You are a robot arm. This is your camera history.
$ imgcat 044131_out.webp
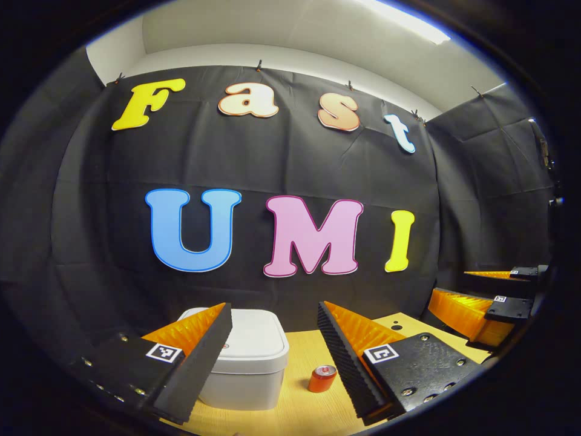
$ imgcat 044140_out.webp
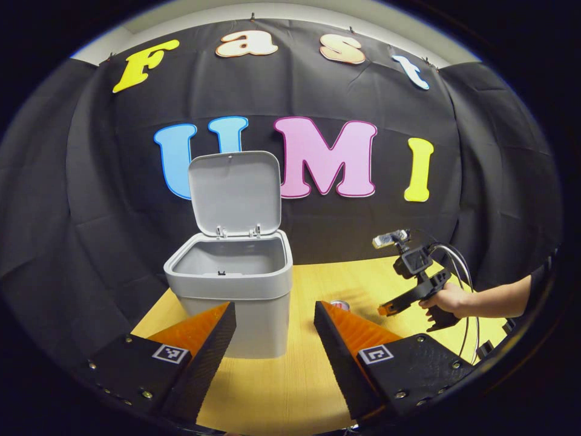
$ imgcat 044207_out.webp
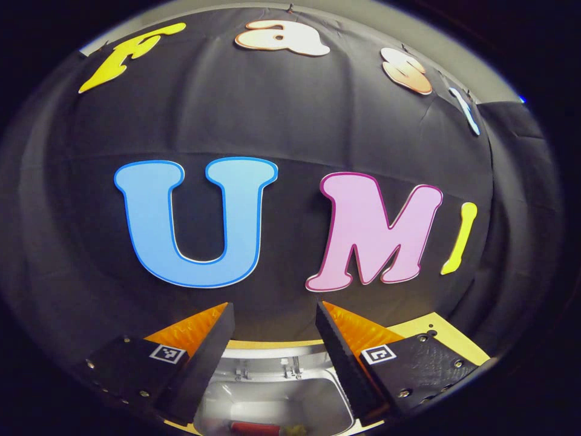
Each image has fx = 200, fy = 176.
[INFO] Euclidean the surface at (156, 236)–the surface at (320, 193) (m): 0.357
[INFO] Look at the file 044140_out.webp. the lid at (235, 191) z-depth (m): 0.394
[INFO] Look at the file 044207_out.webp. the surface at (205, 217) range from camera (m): 0.352
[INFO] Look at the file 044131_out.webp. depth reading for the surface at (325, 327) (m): 0.120
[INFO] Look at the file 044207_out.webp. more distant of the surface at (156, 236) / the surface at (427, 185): surface at (427, 185)
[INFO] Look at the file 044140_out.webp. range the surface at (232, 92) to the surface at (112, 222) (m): 0.753
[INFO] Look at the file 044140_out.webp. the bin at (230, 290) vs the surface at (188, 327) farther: bin at (230, 290)
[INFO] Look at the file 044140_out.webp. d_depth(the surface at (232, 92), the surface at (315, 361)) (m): 0.176
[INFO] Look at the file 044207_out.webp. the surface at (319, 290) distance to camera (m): 0.444
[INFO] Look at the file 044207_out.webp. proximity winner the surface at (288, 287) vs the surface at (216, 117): surface at (216, 117)
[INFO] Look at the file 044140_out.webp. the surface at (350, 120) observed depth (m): 0.576
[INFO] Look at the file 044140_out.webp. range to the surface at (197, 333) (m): 0.086
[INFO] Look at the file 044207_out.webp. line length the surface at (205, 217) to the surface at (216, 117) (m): 0.228
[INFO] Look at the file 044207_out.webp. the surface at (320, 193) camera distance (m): 0.389
